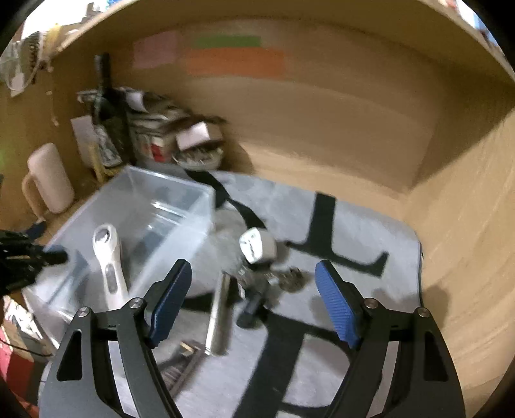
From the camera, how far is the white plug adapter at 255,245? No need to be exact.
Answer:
24 cm.
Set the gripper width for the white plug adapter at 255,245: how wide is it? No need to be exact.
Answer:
5 cm.
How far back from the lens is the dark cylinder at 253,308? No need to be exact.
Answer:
20 cm.
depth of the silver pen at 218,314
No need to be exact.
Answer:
20 cm.
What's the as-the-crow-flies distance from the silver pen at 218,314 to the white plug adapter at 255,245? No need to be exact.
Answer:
10 cm.
